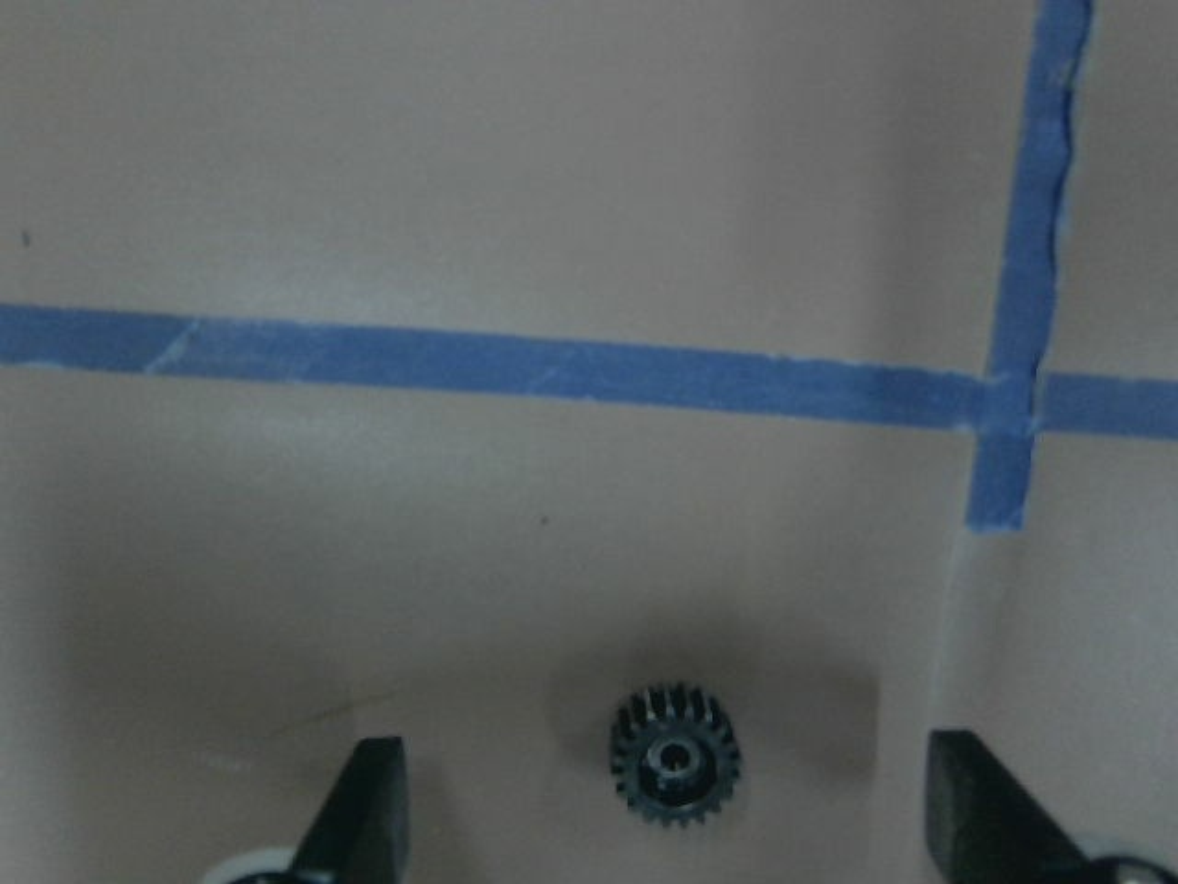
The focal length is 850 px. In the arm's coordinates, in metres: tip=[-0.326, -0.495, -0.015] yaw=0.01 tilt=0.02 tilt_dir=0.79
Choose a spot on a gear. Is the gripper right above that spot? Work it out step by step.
Gear: at (672, 741)
Where the gripper would land: (660, 751)
Offset right in the picture ≈ 0.001 m
Offset up in the picture ≈ 0.009 m
Picture right, in the arm's axes = (cos(yaw), sin(yaw)) = (cos(0.01), sin(0.01)) = (1.000, 0.010)
Picture up, in the arm's axes = (-sin(yaw), cos(yaw)) = (-0.010, 1.000)
Move = offset right × picture right + offset up × picture up = 0.001 × (1.000, 0.010) + 0.009 × (-0.010, 1.000) = (0.001, 0.009) m
New position = tip + move = (-0.326, -0.495) + (0.001, 0.009) = (-0.325, -0.486) m
Distance to move = √(0.001² + 0.009²) = 0.009 m
Lined up (within 0.02 m)? 0.009 < 0.02, so yes
